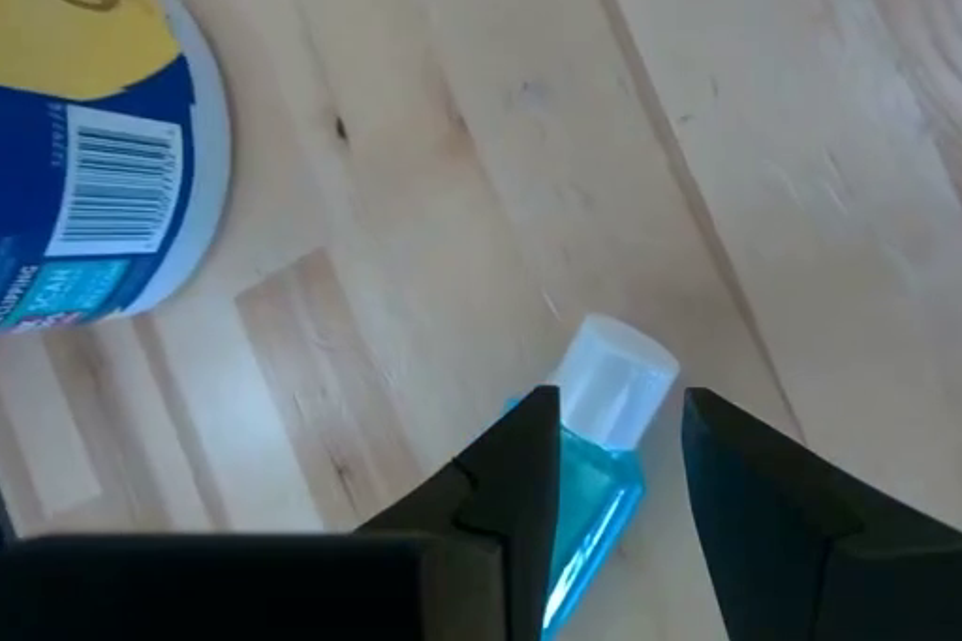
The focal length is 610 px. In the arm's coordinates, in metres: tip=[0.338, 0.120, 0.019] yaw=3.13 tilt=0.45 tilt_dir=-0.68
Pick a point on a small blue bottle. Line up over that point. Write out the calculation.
Small blue bottle: pixel (615, 373)
Spot straight below the gripper: (644, 390)
Offset right in the image ≈ -0.006 m
Offset up in the image ≈ 0.004 m
Image right, in the arm's axes = (cos(yaw), sin(yaw)) = (cos(3.13), sin(3.13)) = (-1.000, 0.012)
Image up, in the arm's axes = (-sin(yaw), cos(yaw)) = (-0.012, -1.000)
Move = offset right * image right + offset up * image up = -0.006 * (-1.000, 0.012) + 0.004 * (-0.012, -1.000) = (0.006, -0.004) m
Goal = tip + move = (0.338, 0.120) + (0.006, -0.004) = (0.344, 0.116) m
Length of the move = sqrt(0.006^2 + (-0.004)^2) = 0.007 m
Lined up to begin with (within 0.02 m)? 0.007 < 0.02, so yes
